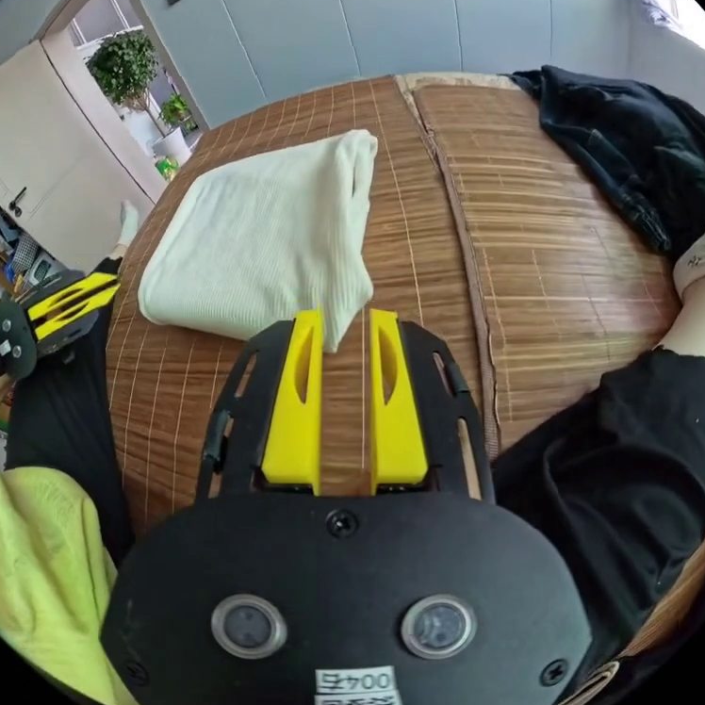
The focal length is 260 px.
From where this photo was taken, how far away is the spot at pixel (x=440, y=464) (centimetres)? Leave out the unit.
6.4
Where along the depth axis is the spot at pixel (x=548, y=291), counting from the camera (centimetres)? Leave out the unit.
25.9
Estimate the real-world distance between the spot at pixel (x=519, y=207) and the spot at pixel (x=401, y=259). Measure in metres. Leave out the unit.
0.210
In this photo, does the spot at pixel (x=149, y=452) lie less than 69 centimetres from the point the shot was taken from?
yes
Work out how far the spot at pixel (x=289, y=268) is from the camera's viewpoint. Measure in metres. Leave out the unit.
0.264
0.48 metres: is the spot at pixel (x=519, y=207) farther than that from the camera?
no
